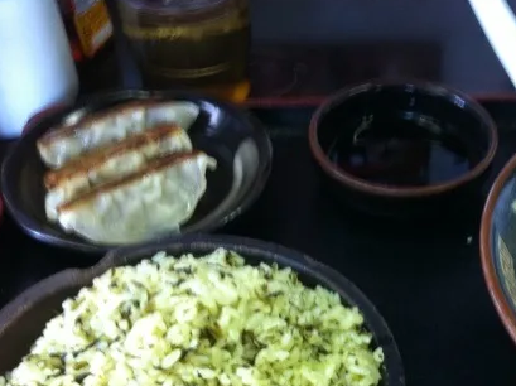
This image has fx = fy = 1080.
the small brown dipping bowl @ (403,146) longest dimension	9.3 centimetres
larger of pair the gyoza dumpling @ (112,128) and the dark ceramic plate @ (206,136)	The dark ceramic plate
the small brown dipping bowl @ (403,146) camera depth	54.7 centimetres
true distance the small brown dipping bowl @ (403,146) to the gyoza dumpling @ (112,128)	14.3 centimetres
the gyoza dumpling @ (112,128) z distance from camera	52.6 centimetres
